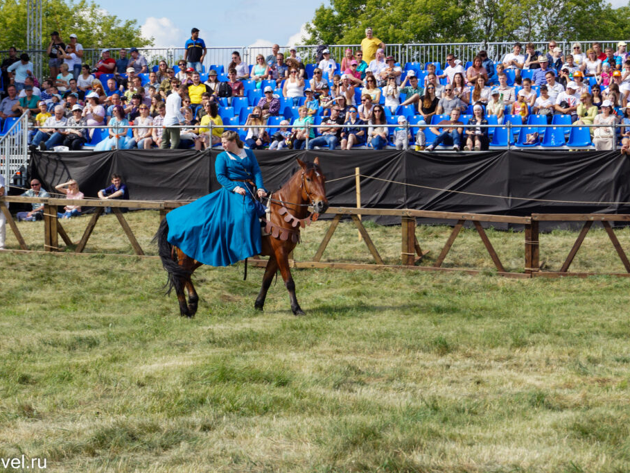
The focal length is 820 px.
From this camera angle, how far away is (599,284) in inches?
556

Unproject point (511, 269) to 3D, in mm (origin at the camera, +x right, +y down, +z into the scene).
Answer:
(3699, 621, 15550)

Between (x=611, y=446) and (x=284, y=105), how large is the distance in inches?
722

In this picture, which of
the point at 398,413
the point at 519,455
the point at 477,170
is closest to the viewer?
the point at 519,455

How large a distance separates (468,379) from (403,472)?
2.68 meters

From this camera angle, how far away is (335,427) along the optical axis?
239 inches

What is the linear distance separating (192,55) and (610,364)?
20.1 metres

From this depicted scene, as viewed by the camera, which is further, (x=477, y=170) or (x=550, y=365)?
(x=477, y=170)

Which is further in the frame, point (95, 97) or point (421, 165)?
point (95, 97)

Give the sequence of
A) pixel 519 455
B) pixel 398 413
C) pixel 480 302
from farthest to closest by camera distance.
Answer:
pixel 480 302 → pixel 398 413 → pixel 519 455

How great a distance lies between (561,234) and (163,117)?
11.2 m

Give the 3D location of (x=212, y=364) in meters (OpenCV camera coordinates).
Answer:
(-1.00, 1.25, 8.07)

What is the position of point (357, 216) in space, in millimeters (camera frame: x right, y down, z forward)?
(826, -386, 16096)

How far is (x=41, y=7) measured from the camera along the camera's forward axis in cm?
2896

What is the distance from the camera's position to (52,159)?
2231cm

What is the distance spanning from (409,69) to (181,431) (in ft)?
64.4

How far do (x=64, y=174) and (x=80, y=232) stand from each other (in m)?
3.20

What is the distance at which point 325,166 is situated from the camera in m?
20.0

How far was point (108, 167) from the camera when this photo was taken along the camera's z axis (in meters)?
21.8

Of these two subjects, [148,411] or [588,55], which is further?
[588,55]

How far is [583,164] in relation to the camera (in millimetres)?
18268

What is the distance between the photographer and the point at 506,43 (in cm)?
2513

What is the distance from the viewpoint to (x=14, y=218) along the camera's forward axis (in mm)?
21617
